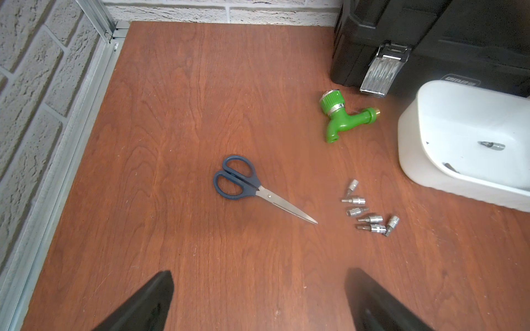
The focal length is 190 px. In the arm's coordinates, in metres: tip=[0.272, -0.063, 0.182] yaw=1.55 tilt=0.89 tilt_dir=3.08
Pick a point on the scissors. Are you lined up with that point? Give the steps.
Scissors: pixel (249, 183)
Spot straight below the gripper: (255, 264)
Gap right in the image ≈ -0.011 m
Gap up in the image ≈ 0.107 m
Image right, in the arm's axes = (cos(yaw), sin(yaw)) = (cos(1.55), sin(1.55)) = (0.021, 1.000)
Image up, in the arm's axes = (-sin(yaw), cos(yaw)) = (-1.000, 0.021)
Move = gap right × image right + gap up × image up = -0.011 × (0.021, 1.000) + 0.107 × (-1.000, 0.021) = (-0.107, -0.009) m
Goal = tip + move = (0.272, -0.063) + (-0.107, -0.009) = (0.165, -0.072) m
Length of the move = √((-0.107)² + (-0.009)²) = 0.107 m
Lined up (within 0.02 m)? 0.107 ≥ 0.02, so no
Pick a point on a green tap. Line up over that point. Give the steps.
Green tap: pixel (343, 122)
Spot straight below the gripper: (255, 264)
Gap right in the image ≈ 0.148 m
Gap up in the image ≈ 0.204 m
Image right, in the arm's axes = (cos(yaw), sin(yaw)) = (cos(1.55), sin(1.55)) = (0.021, 1.000)
Image up, in the arm's axes = (-sin(yaw), cos(yaw)) = (-1.000, 0.021)
Move = gap right × image right + gap up × image up = 0.148 × (0.021, 1.000) + 0.204 × (-1.000, 0.021) = (-0.201, 0.152) m
Goal = tip + move = (0.272, -0.063) + (-0.201, 0.152) = (0.071, 0.089) m
Length of the move = √((-0.201)² + 0.152²) = 0.252 m
Already lined up (within 0.02 m)? 0.252 ≥ 0.02, so no
